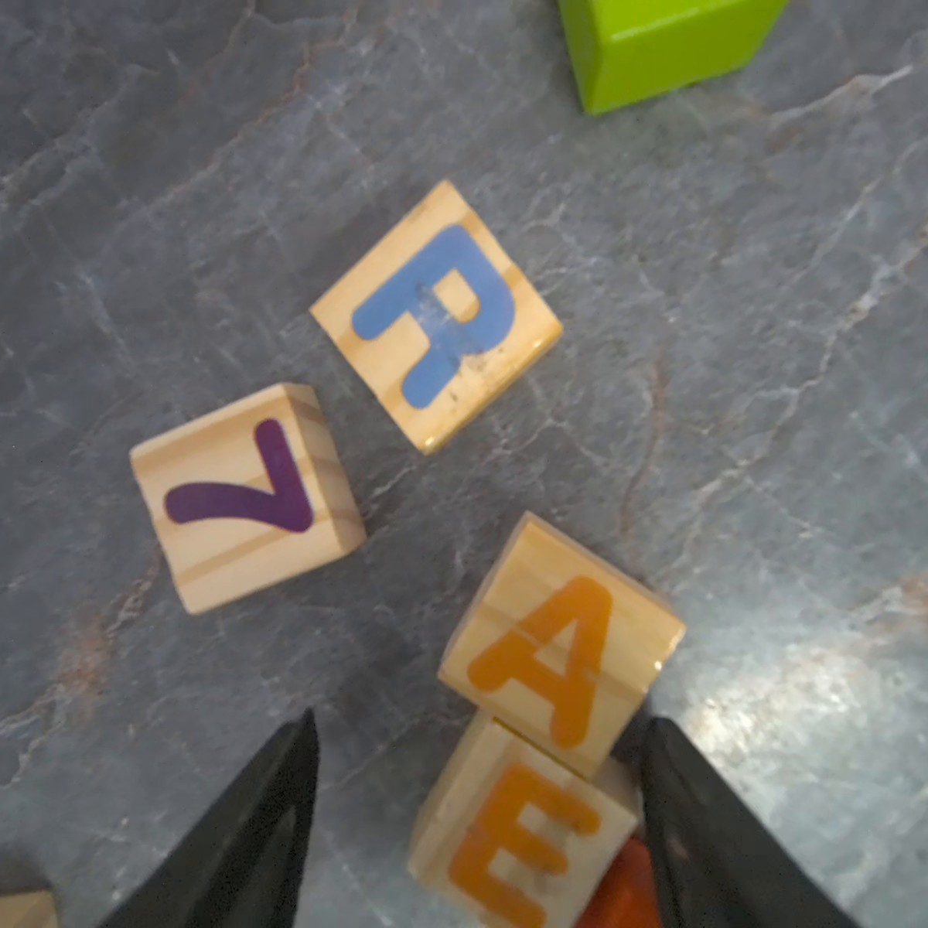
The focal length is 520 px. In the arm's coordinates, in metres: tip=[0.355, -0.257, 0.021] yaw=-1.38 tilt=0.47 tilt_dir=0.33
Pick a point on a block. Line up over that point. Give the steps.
Block: pixel (439, 323)
Where the gripper would land: (460, 752)
Offset right in the image ≈ -0.003 m
Offset up in the image ≈ 0.071 m
Image right, in the arm's axes = (cos(yaw), sin(yaw)) = (cos(-1.38), sin(-1.38)) = (0.190, -0.982)
Image up, in the arm's axes = (-sin(yaw), cos(yaw)) = (0.982, 0.190)
Move = offset right * image right + offset up * image up = -0.003 * (0.190, -0.982) + 0.071 * (0.982, 0.190) = (0.069, 0.016) m
New position = tip + move = (0.355, -0.257) + (0.069, 0.016) = (0.424, -0.241) m
Length of the move = sqrt(0.069^2 + 0.016^2) = 0.071 m
Lined up to begin with (within 0.02 m)? 0.071 >= 0.02, so no
